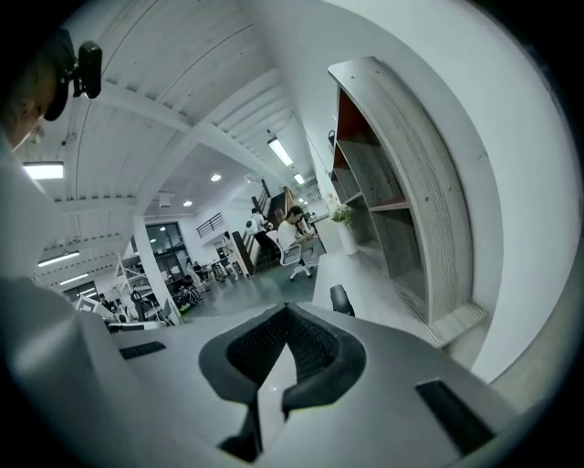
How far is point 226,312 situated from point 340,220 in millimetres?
2090

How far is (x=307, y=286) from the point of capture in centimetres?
166.4

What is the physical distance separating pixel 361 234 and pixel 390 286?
647 millimetres

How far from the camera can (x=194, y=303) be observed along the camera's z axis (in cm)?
261.1

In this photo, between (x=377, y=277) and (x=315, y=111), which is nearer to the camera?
(x=377, y=277)

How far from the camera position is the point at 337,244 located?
1759mm

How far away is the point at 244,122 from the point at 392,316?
2.612m

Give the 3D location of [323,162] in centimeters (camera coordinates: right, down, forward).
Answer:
(46.7, -104.5, 178.5)

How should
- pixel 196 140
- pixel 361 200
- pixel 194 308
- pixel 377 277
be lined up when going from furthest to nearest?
pixel 194 308
pixel 196 140
pixel 361 200
pixel 377 277

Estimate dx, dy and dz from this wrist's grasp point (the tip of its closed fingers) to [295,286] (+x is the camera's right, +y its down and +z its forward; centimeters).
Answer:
(7.2, 64.1, 172.7)

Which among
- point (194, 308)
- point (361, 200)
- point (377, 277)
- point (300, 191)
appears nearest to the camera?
point (377, 277)

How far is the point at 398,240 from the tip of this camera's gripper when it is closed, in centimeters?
48.4

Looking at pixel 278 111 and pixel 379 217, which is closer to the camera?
pixel 379 217

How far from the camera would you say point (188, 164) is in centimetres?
220.2

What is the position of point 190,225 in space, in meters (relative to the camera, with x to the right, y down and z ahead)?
(-3.289, -0.356, 3.940)

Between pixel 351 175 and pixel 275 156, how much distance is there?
291.4 centimetres

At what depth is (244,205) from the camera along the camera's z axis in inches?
160.49

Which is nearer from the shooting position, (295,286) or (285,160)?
(295,286)

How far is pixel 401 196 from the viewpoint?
0.368 meters

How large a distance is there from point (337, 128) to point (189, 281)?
4493 millimetres

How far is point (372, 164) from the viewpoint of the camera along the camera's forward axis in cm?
38.9

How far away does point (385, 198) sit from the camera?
39.7 cm

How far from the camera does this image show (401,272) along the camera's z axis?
1.365ft

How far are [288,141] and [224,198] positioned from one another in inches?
97.01

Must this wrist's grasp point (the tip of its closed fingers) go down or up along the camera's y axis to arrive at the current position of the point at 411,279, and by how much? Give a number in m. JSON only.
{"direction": "down", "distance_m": 0.094}

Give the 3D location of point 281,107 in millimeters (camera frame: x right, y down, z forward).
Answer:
(-138, -1990, 1671)

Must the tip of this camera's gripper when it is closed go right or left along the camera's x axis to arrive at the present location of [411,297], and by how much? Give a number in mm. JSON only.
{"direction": "right", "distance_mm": 360}
